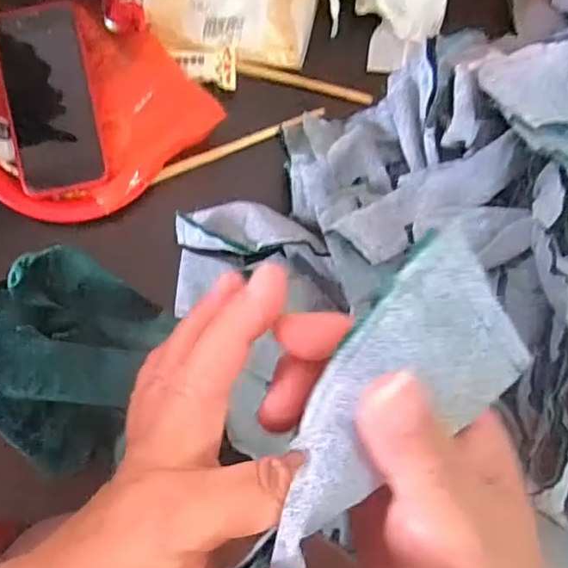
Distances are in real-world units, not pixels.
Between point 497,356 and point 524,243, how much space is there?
21.4 cm

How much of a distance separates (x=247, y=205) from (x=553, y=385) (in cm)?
25.2

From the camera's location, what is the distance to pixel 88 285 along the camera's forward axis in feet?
1.38

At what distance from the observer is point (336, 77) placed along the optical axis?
1.723 feet

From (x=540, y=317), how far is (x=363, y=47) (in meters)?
0.27

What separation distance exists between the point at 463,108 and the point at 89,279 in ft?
0.92

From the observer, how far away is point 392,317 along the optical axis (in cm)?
18.1

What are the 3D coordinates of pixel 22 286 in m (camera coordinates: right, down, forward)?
(-0.199, 0.002, 0.411)

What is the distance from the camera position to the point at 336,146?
0.47 m

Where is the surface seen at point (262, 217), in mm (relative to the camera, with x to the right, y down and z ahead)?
(-21, -48, 456)

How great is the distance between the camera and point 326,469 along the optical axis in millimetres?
171

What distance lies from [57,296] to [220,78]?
218 millimetres

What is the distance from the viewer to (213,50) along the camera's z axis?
1.590ft

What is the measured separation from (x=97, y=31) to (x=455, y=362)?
0.40 meters

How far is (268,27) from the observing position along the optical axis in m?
0.48

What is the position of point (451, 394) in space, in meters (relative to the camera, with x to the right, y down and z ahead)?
(0.050, 0.035, 0.182)

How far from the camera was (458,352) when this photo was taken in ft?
0.60

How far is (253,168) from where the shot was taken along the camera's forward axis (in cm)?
49.0
